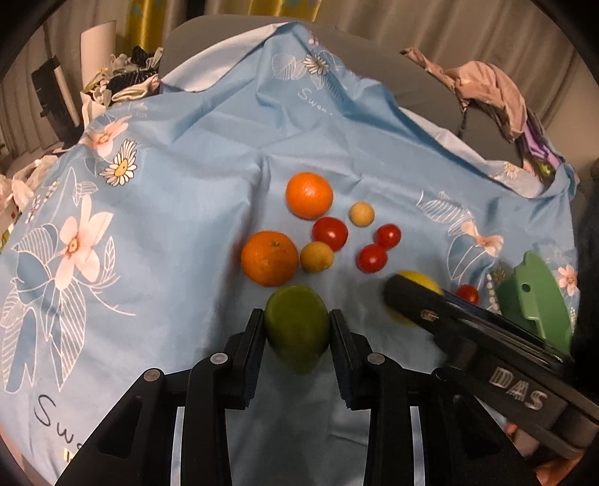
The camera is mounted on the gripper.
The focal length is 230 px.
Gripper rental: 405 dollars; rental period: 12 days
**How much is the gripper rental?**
The gripper rental is 405 dollars.

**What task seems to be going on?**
Picking up fruit with a gripper

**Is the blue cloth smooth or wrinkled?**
Somewhat wrinkled

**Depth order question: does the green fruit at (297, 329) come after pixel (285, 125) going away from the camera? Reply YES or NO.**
NO

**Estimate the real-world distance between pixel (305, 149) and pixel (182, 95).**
308mm

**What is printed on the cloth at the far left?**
It is a pale pink flower with leaves outlined in white.

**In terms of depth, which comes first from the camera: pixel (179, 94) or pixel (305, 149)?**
Pixel (305, 149)

